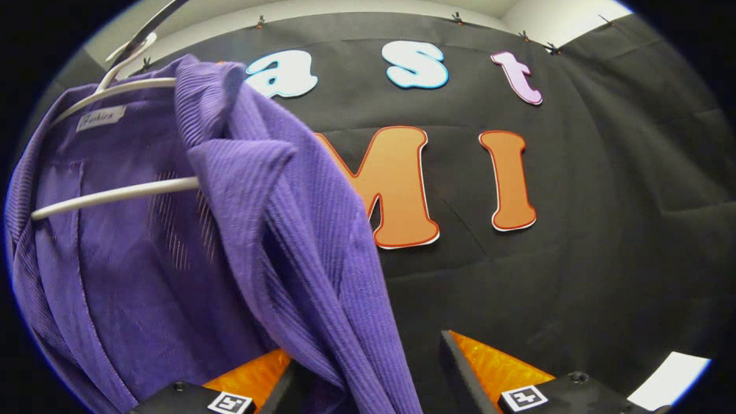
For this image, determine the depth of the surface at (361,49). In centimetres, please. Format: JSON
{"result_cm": 65.9}
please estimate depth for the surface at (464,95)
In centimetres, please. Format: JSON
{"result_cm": 65.3}
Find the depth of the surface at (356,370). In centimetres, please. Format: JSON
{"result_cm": 9.0}
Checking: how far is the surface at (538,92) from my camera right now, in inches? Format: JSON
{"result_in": 28.1}
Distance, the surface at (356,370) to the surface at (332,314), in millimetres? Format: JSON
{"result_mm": 33}
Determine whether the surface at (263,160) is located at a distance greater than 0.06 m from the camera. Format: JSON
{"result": true}
